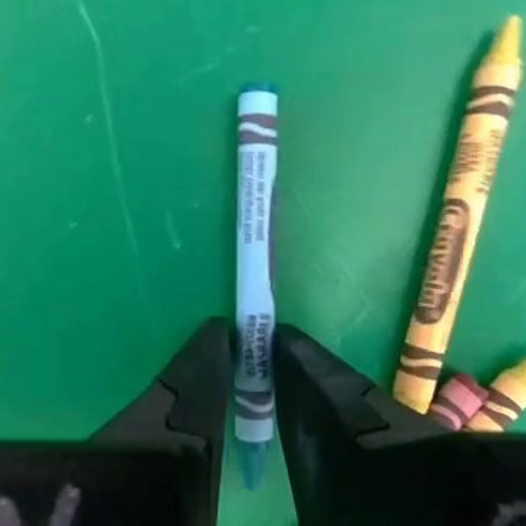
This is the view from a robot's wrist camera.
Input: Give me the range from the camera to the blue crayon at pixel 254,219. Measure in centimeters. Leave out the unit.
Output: 10.3
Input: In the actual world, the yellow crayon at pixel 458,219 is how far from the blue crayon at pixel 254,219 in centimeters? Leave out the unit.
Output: 4.6
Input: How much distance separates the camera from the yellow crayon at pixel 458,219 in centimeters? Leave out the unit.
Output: 10.6
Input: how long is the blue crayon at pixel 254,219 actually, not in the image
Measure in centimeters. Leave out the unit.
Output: 9.1
